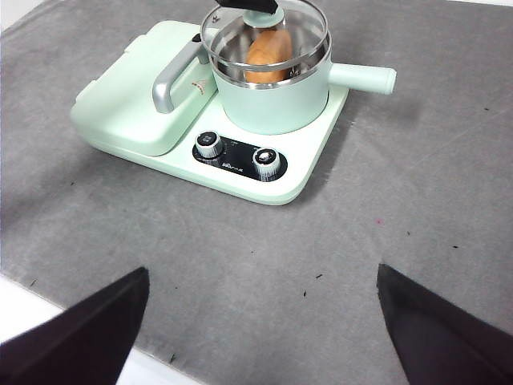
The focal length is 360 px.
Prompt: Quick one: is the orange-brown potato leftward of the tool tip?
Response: no

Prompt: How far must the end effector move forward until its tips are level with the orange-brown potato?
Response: About 38.3 centimeters, forward only.

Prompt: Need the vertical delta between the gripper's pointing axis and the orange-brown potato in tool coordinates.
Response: You need 7.5 centimeters up.

